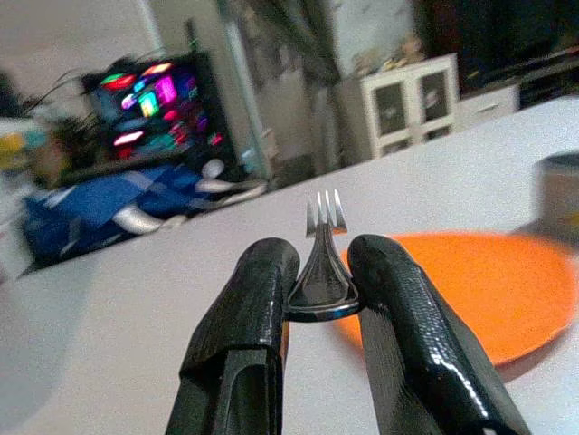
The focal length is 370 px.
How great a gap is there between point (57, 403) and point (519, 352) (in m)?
0.382

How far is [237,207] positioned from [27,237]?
45.0 cm

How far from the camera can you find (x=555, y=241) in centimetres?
39.3

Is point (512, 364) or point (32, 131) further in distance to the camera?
point (32, 131)

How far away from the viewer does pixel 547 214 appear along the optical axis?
0.401m

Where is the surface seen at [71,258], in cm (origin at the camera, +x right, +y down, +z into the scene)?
(-47.4, 8.8, 78.0)

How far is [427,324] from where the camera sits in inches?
2.44

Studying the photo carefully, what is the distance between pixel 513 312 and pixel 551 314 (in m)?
0.026

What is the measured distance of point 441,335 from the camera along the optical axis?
60mm

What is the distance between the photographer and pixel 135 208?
80.6cm

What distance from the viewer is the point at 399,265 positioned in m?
0.078

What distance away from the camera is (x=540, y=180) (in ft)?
1.310

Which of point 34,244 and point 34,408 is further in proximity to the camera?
point 34,244

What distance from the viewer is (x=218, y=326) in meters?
0.066

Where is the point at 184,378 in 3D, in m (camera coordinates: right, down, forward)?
(-0.019, 0.028, 0.063)

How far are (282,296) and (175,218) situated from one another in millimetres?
735

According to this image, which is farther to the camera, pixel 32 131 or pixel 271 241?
pixel 32 131
